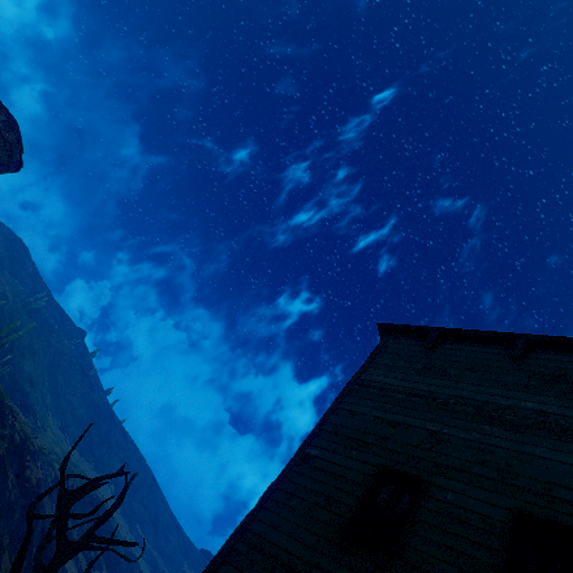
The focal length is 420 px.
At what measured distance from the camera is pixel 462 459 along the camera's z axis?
682 cm

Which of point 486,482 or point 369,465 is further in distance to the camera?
point 369,465

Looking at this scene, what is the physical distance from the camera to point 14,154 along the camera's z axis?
12239 millimetres

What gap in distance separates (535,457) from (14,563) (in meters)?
12.7

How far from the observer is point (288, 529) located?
21.4 feet

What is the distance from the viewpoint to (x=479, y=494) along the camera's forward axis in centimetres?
620

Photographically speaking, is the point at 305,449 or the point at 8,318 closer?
the point at 305,449

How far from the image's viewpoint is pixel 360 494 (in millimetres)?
6746

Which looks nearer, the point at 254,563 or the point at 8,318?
the point at 254,563

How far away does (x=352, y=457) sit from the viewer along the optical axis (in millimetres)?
7463

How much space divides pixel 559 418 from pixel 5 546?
2625 cm

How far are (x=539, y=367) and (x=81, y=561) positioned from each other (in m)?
45.8

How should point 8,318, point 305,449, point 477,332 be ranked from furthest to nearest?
1. point 8,318
2. point 477,332
3. point 305,449

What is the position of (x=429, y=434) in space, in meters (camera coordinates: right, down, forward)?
(2.51, 2.62, 7.48)

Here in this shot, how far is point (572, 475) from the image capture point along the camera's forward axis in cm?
608

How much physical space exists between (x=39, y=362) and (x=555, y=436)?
6452cm

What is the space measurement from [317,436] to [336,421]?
1.72ft

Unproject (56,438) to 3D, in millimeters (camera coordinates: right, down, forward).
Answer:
(-30519, 20057, 53805)

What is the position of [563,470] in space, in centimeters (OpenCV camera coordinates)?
(400, 267, 619)

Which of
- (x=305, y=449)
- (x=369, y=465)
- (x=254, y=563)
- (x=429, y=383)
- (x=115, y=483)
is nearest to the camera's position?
(x=254, y=563)

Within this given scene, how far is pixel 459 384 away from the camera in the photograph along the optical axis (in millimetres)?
8385

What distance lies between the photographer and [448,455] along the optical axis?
274 inches

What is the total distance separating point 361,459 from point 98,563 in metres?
47.0
